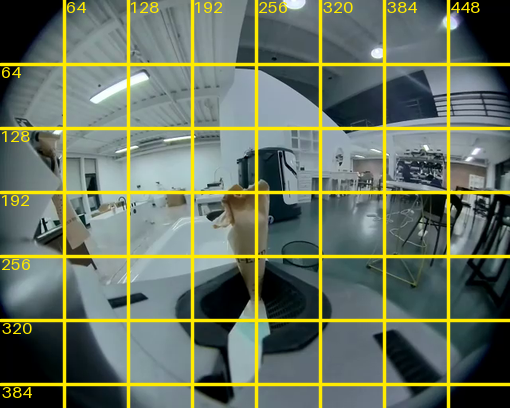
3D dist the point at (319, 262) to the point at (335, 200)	3.0 metres
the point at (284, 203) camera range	1.7 metres
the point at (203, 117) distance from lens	3.0 metres
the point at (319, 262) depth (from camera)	0.6 metres
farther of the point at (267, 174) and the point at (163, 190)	the point at (163, 190)
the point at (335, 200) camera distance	3.0 metres
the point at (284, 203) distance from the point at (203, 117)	3.6 metres
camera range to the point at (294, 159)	1.7 metres
